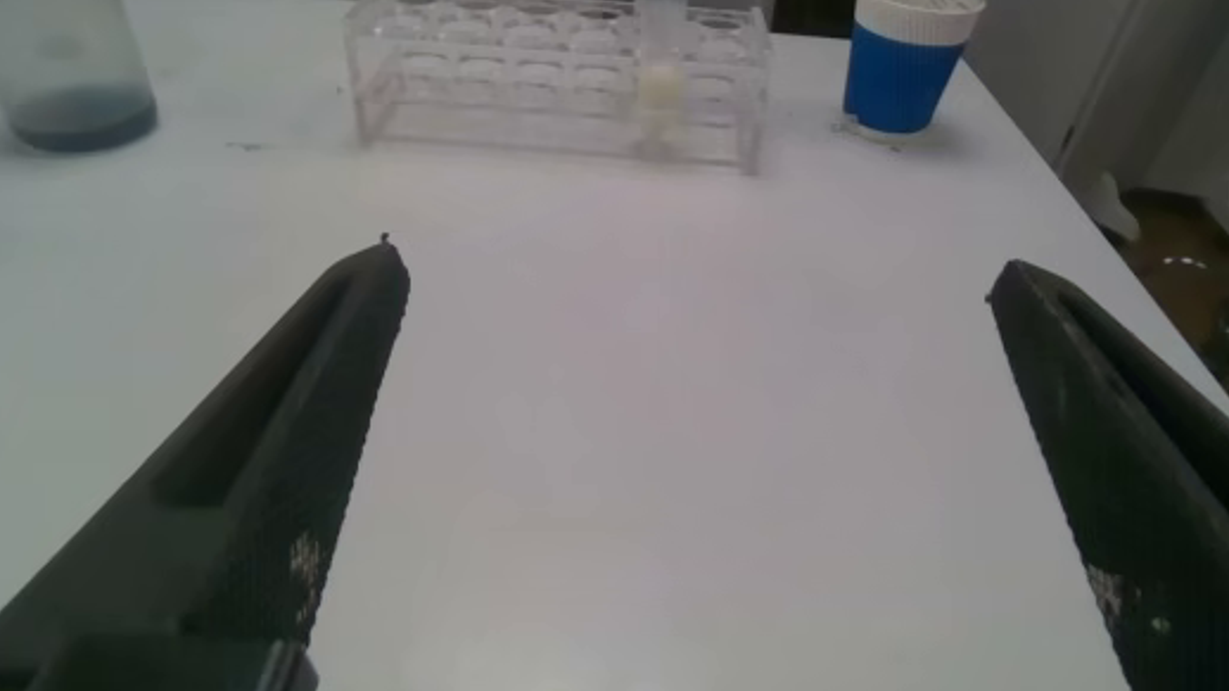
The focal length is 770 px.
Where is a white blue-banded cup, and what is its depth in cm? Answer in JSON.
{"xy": [912, 34], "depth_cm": 45.4}
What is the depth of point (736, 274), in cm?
38.1
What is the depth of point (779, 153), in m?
0.483
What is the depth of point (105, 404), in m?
0.291
